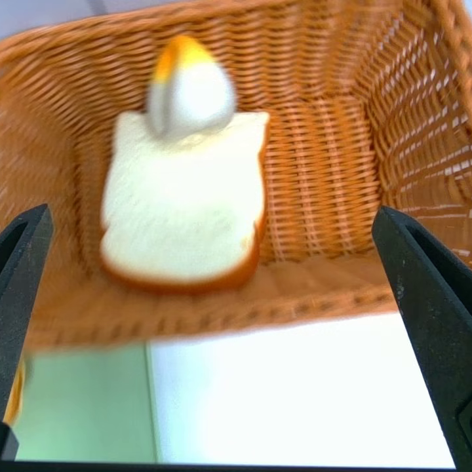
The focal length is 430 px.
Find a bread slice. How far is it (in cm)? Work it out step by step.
Position in the image: (184, 187)
Endpoints: (103, 197), (265, 204)
Size in pixels = √((265 − 103)² + (204 − 197)²) = 162 px
Actual size ≈ 10.1 cm
Depth = focal length × actual size / size in pixels = 430 × 10.1 / 162 = 26.8 cm
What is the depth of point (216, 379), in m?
0.31
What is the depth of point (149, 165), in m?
0.28
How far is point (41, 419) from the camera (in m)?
0.32
